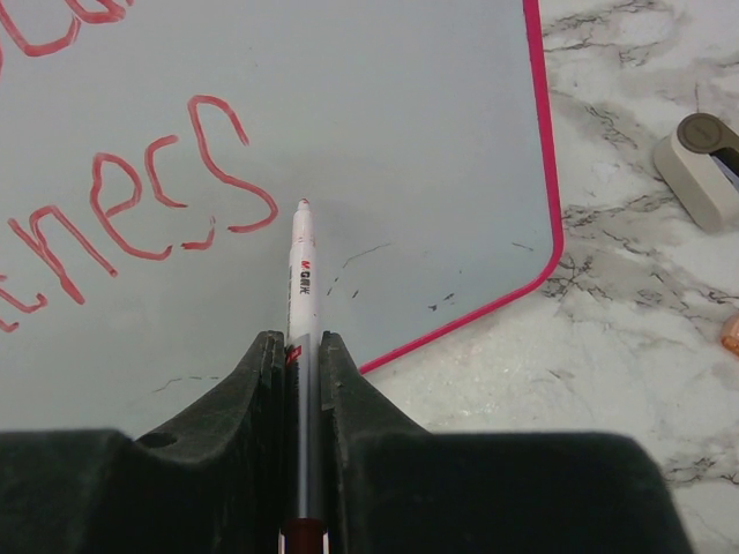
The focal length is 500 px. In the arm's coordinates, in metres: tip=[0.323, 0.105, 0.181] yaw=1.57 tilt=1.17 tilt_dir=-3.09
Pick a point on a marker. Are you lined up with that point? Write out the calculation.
Marker: pixel (303, 271)
Going straight down, the gripper lands at: (348, 390)
Error right in the picture ~ -0.003 m
Error up in the picture ~ 0.026 m
Picture right, in the arm's axes = (cos(yaw), sin(yaw)) = (cos(1.57), sin(1.57)) = (0.001, 1.000)
Picture up, in the arm's axes = (-sin(yaw), cos(yaw)) = (-1.000, 0.001)
Move = error right * picture right + error up * picture up = -0.003 * (0.001, 1.000) + 0.026 * (-1.000, 0.001) = (-0.026, -0.003) m
Goal = tip + move = (0.323, 0.105) + (-0.026, -0.003) = (0.297, 0.102) m
Length of the move = sqrt((-0.026)**2 + (-0.003)**2) = 0.026 m
Lined up (within 0.02 m)? 0.026 >= 0.02, so no
